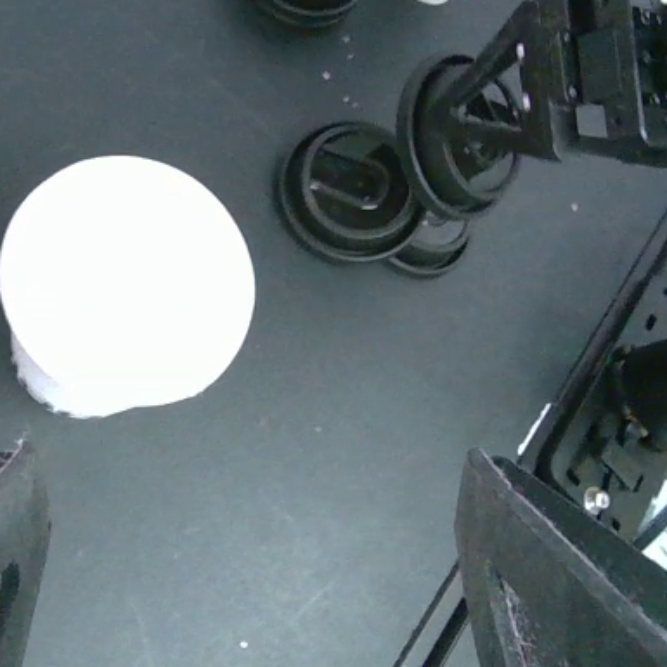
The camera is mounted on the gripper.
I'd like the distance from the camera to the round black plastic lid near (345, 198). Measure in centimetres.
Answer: about 39.1 centimeters
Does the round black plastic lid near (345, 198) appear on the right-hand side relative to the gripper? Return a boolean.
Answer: true
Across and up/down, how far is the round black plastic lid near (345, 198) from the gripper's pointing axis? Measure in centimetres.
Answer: right: 5.0 centimeters, down: 6.8 centimeters
